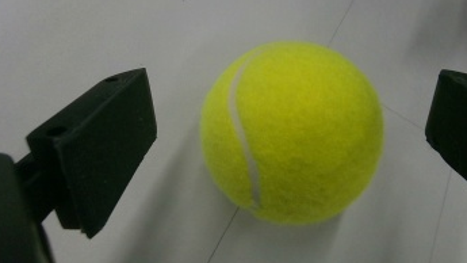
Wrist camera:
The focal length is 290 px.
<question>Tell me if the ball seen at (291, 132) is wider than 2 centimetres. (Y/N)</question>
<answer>Y.</answer>
